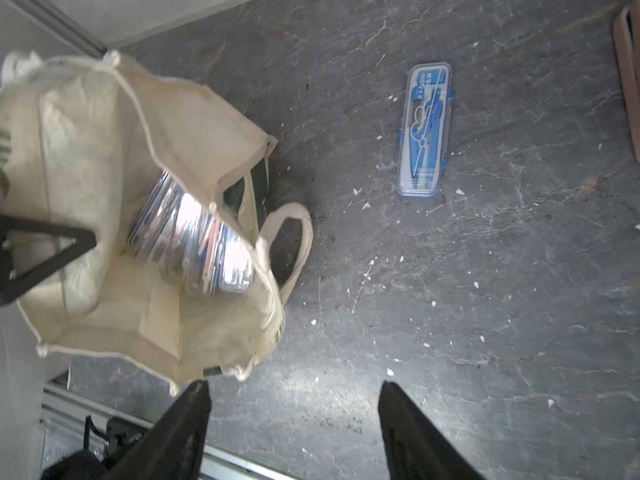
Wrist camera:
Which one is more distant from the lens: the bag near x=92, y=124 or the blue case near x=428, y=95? the blue case
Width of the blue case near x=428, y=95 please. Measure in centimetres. ~5.4 centimetres
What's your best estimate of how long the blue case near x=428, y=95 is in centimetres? ~16.3 centimetres
